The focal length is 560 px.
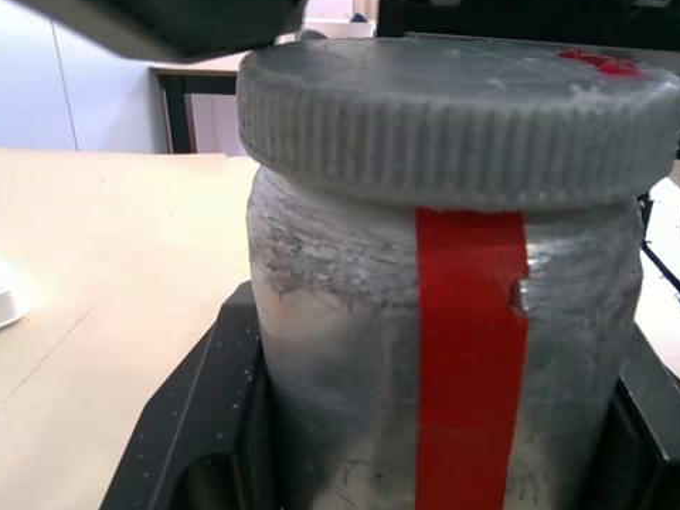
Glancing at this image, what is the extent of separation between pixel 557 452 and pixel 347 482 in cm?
2.3

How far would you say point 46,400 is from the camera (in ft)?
0.976

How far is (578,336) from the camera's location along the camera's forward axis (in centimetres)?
5.5

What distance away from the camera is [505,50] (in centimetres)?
7.8

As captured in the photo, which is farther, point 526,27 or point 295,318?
point 526,27

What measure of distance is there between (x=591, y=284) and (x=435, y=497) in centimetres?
2.8

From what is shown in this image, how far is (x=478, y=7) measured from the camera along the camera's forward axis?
95 millimetres

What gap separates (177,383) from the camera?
0.066 meters

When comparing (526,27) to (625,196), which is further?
(526,27)

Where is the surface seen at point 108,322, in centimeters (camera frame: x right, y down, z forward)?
(-14.8, 4.3, 36.5)

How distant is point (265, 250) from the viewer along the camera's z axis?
2.40 inches

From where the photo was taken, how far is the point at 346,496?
0.208 feet

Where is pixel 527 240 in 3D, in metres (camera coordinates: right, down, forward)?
(0.018, -0.001, 0.053)

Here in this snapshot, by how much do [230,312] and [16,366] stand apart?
305mm

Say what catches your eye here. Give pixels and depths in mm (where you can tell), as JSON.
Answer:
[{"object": "jar", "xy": [398, 378], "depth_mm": 56}, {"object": "grey ribbed lid", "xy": [463, 108]}]

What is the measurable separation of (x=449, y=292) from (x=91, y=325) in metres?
0.353

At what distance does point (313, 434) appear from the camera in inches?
2.48
